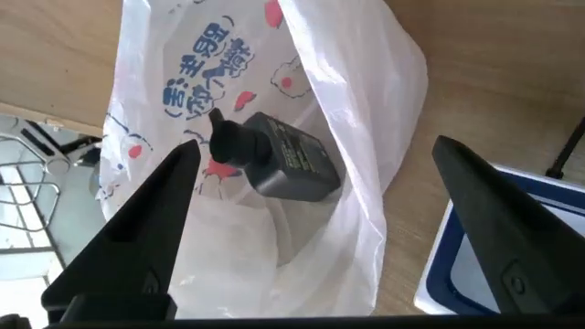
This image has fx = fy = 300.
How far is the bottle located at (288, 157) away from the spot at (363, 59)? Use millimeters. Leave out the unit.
90
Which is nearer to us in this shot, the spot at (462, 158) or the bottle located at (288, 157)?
spot at (462, 158)
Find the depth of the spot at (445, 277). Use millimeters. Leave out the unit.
180
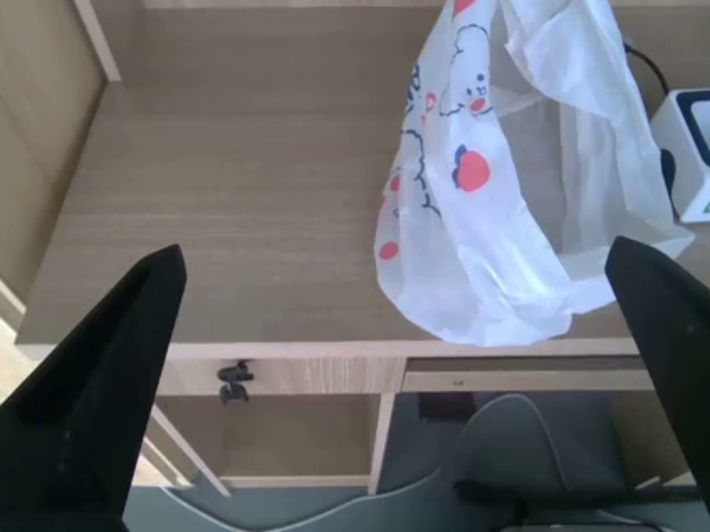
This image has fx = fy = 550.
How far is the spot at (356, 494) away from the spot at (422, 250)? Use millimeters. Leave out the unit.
778
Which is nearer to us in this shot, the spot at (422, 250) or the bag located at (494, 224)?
bag located at (494, 224)
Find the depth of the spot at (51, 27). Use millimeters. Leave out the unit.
531
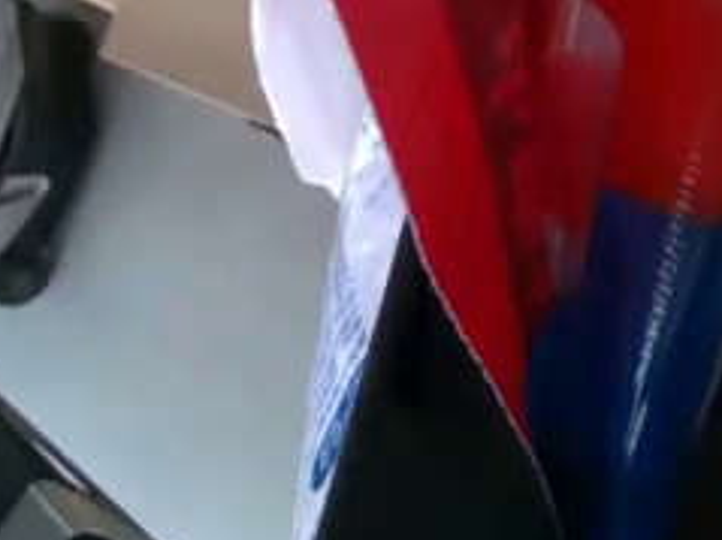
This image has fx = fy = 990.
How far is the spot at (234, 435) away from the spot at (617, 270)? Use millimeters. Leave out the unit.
1676
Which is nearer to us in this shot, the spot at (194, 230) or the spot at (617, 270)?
spot at (617, 270)
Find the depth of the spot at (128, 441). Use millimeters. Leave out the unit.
1869
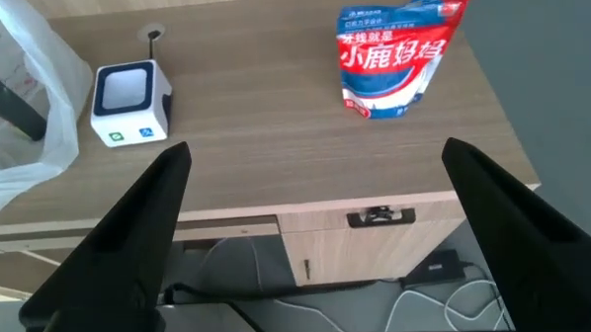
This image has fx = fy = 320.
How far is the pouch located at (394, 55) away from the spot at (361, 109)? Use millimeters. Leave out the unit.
95
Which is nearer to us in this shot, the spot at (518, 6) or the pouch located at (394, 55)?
pouch located at (394, 55)
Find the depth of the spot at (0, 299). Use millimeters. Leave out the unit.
1063
